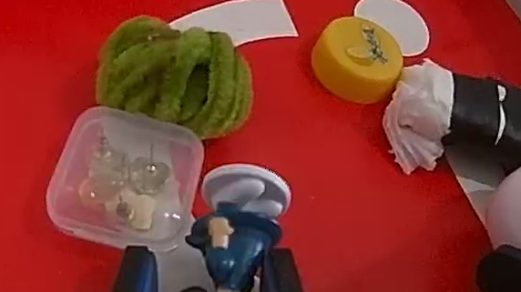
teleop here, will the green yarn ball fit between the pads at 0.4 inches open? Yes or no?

no

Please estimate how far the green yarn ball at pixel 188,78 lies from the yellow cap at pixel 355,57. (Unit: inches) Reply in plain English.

The real-world distance between the green yarn ball at pixel 188,78 and the yellow cap at pixel 355,57 is approximately 2.5 inches.

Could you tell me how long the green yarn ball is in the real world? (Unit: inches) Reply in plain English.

At full length, the green yarn ball measures close to 1.6 inches.

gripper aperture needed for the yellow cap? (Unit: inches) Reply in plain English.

The breadth of the yellow cap is about 1.1 inches.

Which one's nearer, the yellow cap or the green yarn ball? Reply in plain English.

The nearer to the camera, of the yellow cap and the green yarn ball, is the green yarn ball.

